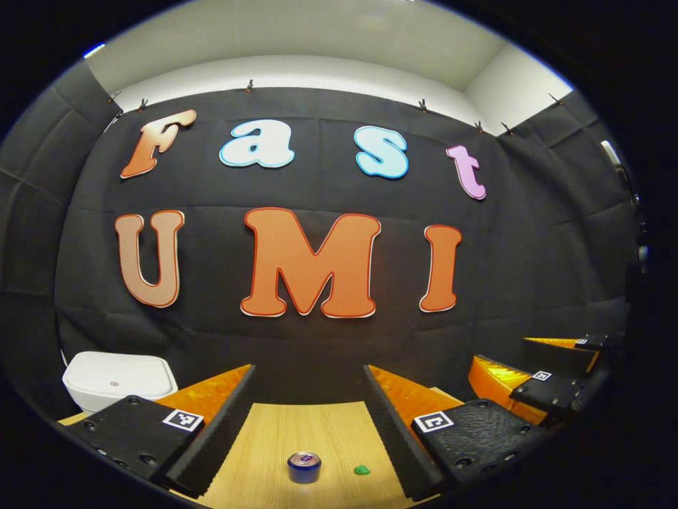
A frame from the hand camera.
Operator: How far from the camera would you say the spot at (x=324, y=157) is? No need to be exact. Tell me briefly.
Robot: 481 millimetres.
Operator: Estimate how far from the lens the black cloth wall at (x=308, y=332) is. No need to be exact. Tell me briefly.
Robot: Close to 458 millimetres.
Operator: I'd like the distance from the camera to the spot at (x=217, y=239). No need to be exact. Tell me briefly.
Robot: 424 millimetres from the camera.
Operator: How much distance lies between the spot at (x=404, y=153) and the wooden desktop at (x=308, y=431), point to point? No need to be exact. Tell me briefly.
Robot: Around 771 millimetres.
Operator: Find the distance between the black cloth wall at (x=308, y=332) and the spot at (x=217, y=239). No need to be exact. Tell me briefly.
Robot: About 301 millimetres, straight-line.
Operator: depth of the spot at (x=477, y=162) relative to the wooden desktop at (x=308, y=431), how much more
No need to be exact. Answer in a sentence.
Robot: It's 260 millimetres deeper.
